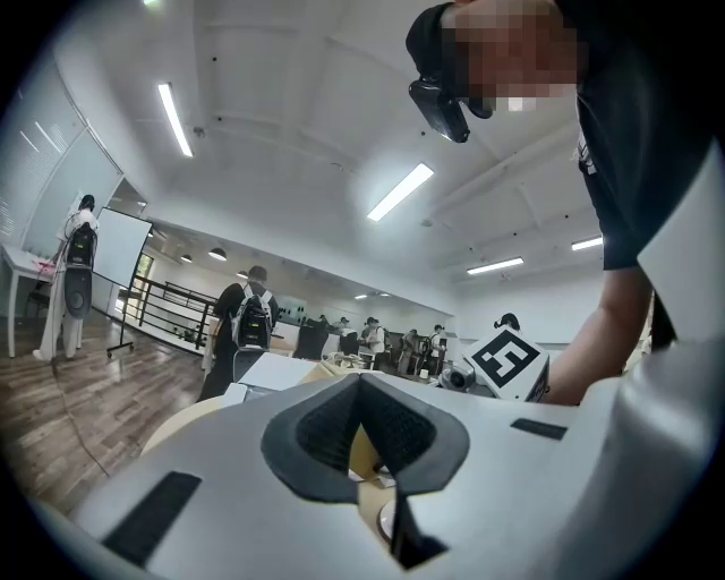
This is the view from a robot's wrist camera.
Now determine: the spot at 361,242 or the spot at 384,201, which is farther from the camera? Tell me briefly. The spot at 361,242 is further.
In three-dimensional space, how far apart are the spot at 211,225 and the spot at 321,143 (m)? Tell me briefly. About 2.59 m, straight-line.
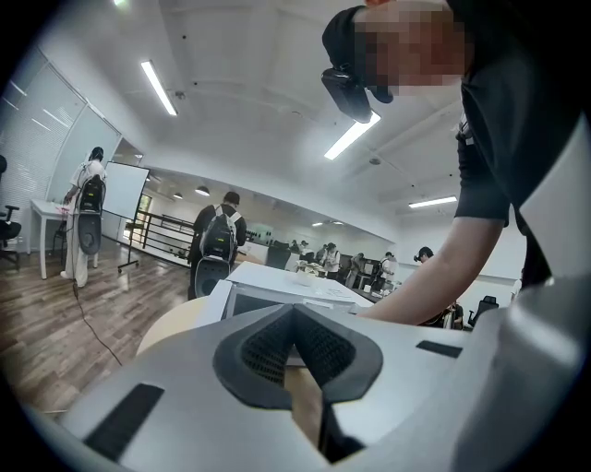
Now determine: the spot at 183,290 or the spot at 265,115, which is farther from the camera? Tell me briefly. The spot at 265,115 is further.
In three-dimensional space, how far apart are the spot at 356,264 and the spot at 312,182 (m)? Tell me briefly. About 3.58 m, straight-line.
